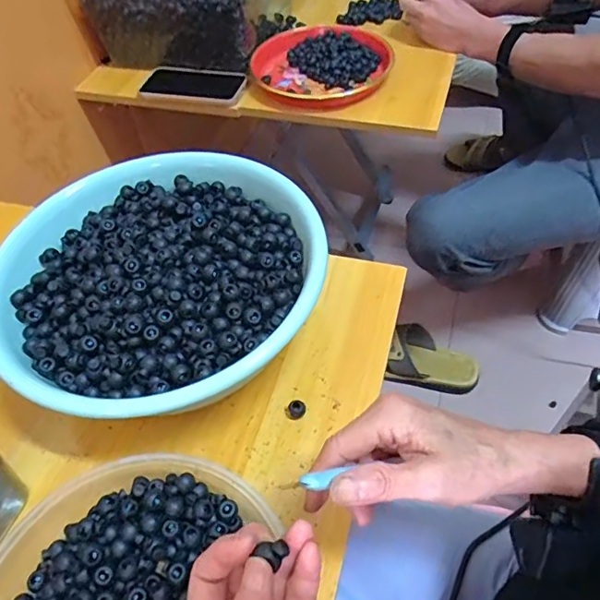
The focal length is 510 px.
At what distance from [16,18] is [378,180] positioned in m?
0.847

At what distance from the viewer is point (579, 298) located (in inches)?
40.28

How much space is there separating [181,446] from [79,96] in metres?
0.673

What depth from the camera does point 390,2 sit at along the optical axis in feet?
3.019

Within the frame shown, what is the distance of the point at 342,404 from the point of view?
46.5 centimetres

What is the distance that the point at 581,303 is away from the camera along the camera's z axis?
1028mm

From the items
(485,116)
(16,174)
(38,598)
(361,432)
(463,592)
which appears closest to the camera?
(361,432)

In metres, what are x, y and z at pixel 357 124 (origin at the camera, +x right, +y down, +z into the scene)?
(0.084, -0.256, 0.744)

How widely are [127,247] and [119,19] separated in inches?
20.25

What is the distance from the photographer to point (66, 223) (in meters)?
0.524

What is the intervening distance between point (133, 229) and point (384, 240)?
860 millimetres

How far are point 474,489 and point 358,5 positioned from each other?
91.7cm

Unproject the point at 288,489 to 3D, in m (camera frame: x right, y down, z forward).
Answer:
(-0.010, 0.157, 0.422)

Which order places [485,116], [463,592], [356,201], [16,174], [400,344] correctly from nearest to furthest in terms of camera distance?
1. [463,592]
2. [16,174]
3. [400,344]
4. [356,201]
5. [485,116]

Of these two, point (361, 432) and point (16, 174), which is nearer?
point (361, 432)

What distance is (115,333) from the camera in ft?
1.392

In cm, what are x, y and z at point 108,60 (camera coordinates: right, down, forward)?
(-33.2, -41.5, 88.6)

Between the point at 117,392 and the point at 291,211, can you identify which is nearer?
the point at 117,392

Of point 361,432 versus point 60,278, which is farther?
point 60,278

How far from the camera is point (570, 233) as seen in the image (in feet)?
2.597

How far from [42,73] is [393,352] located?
0.766 meters

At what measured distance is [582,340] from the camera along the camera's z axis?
1063mm

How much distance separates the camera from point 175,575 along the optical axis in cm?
36.6
